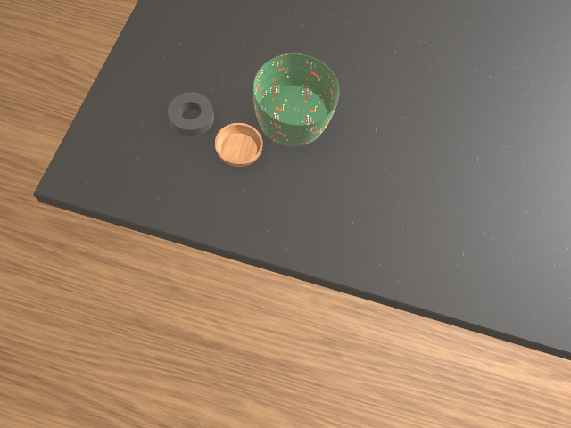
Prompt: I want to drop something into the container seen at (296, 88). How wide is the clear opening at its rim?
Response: Approximately 0.122 m.

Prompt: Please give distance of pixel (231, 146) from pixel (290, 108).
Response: Approximately 0.113 m.

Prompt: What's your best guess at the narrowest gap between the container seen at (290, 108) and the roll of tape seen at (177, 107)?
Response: Approximately 0.063 m.

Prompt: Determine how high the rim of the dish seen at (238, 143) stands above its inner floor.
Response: Approximately 0.017 m.

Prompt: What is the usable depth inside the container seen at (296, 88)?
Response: Approximately 0.065 m.

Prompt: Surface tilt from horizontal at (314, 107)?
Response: Approximately 0°.

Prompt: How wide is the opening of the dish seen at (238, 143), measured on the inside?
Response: Approximately 0.063 m.

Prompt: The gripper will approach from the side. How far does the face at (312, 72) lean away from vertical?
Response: Approximately 5°.

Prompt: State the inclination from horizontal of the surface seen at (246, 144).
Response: Approximately 0°.

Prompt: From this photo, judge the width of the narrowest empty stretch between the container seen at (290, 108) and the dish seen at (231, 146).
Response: Approximately 0.010 m.

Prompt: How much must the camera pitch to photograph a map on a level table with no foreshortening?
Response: Approximately 24°.

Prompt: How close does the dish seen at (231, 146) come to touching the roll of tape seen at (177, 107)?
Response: Approximately 0.023 m.

